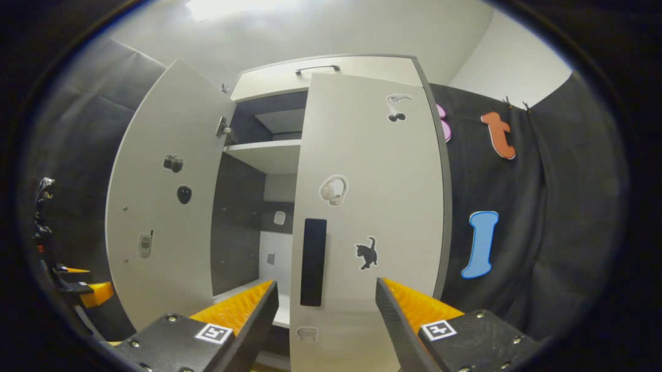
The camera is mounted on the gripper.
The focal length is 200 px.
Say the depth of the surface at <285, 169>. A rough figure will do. The surface at <285, 169> sits about 0.60 m away.
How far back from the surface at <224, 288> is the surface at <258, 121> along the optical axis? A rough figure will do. 0.14 m more distance.
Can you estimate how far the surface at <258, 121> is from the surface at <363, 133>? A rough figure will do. They're about 0.38 m apart.
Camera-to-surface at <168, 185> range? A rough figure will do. 0.25 m from the camera.
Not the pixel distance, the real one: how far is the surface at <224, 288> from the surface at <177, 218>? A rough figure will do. Just about 0.28 m.
